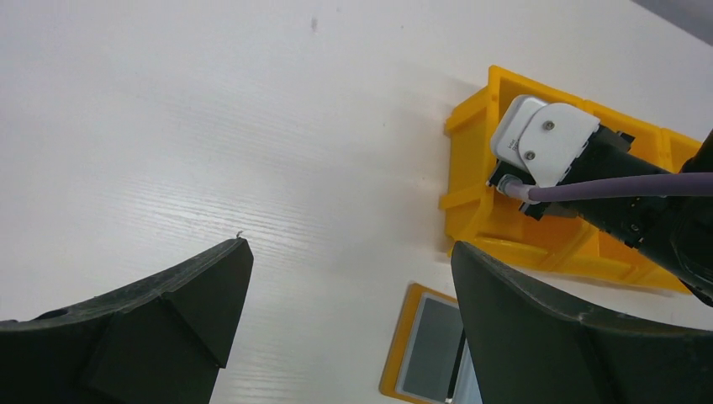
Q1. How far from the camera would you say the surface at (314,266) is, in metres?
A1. 0.327 m

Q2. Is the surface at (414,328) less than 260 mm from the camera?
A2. Nope

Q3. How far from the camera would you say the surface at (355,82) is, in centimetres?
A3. 37.8 cm

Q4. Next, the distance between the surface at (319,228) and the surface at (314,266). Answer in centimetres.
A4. 3.5 cm

